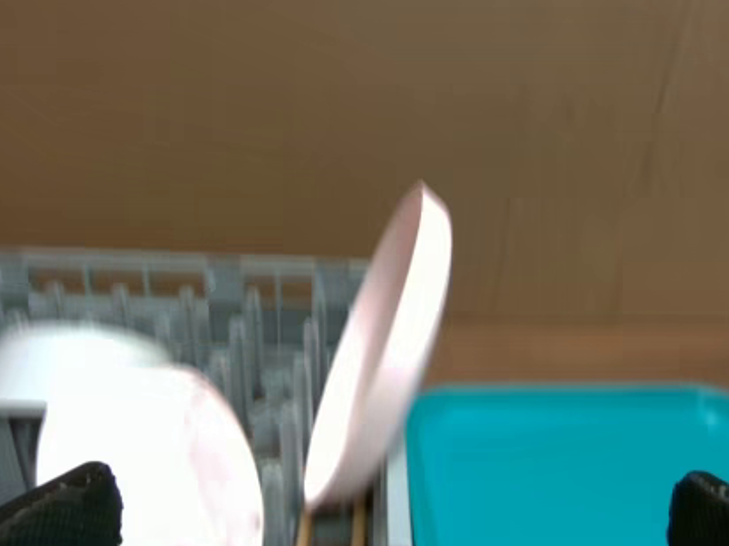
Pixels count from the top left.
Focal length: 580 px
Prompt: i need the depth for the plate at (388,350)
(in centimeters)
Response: Estimated at 23.5 centimeters.

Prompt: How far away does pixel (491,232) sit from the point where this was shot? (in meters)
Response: It's about 0.606 meters away.

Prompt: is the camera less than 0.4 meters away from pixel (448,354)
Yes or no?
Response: no

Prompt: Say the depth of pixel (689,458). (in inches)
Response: Pixel (689,458) sits about 16.3 inches away.

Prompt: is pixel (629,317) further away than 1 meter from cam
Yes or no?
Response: no

